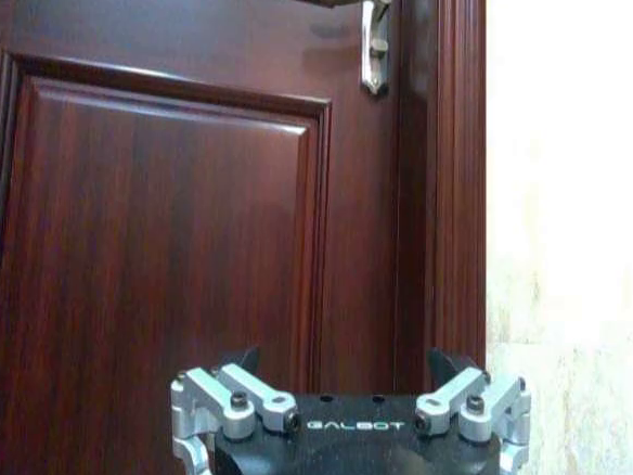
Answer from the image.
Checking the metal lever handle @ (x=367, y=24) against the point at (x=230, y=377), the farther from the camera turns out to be the metal lever handle @ (x=367, y=24).
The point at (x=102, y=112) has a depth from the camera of 50.4 centimetres.
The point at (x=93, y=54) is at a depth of 50.4 centimetres.
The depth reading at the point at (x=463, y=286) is 44.4 centimetres.
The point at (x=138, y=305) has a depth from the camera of 49.4 centimetres.
